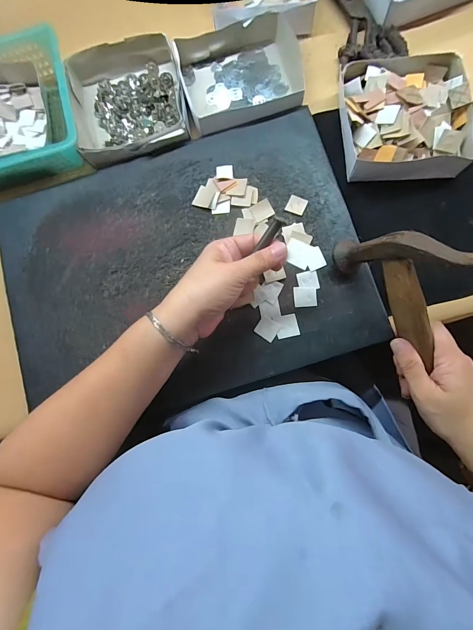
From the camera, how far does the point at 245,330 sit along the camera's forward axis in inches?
13.55

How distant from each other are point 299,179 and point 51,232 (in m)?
0.302

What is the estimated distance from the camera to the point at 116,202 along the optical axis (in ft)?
1.245

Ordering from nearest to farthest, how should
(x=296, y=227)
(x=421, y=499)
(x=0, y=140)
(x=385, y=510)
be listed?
(x=385, y=510)
(x=421, y=499)
(x=296, y=227)
(x=0, y=140)

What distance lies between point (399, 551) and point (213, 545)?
0.084 m

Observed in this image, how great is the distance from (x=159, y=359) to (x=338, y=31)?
0.470 meters

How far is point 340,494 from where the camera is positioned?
158mm

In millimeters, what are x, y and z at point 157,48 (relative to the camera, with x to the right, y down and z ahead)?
(-105, -352, 415)

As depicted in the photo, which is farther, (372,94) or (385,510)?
(372,94)

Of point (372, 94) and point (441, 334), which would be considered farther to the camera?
point (372, 94)

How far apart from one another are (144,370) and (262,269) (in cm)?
13.3

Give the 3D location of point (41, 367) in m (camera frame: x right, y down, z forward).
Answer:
(-0.219, 0.059, 0.354)

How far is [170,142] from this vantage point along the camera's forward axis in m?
0.373

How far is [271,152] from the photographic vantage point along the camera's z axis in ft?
1.213

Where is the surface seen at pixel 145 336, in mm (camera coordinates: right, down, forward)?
(-76, 18, 265)

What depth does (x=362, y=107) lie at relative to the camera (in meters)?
0.364

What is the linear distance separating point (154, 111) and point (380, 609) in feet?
1.640

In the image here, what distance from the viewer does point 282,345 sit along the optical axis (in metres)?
0.340

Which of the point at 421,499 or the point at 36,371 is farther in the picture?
the point at 36,371

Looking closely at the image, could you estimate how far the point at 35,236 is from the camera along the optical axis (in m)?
0.382

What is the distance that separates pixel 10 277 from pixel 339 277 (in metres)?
0.382

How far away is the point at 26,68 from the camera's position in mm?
401

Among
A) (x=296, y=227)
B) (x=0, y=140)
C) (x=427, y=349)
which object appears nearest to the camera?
(x=427, y=349)
